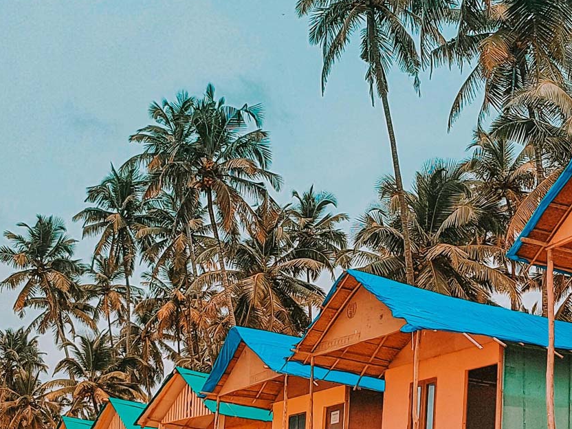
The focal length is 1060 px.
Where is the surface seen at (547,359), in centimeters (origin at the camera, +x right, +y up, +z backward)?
(404, -225, -1640)

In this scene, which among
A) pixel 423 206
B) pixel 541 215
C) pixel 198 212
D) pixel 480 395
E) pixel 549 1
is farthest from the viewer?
pixel 198 212

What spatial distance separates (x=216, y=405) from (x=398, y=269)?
16.0 metres

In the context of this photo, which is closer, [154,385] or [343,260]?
[343,260]

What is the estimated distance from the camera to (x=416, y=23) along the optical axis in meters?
33.7

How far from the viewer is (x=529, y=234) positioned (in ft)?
51.4

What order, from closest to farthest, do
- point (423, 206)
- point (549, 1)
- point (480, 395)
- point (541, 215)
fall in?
point (541, 215) < point (480, 395) < point (549, 1) < point (423, 206)

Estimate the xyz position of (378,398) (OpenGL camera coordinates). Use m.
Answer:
(2.09, -4.16, -23.98)

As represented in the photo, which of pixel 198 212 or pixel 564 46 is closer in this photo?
pixel 564 46

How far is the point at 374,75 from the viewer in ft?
116

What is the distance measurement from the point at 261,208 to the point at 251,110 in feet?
16.3

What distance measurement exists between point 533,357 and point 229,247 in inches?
1103

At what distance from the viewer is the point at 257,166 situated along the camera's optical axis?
47466 millimetres

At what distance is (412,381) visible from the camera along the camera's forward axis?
1989cm

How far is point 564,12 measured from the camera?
24122 mm

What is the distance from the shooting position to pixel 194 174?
154 ft

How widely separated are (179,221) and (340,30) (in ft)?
65.4

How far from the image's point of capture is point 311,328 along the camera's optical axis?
2142cm

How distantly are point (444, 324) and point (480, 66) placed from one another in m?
10.8

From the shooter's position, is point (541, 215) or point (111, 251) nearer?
point (541, 215)

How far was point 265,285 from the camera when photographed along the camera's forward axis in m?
42.7

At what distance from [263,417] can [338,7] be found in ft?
46.6

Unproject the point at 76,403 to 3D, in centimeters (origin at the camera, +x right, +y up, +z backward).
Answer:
(-1041, -938, -5245)
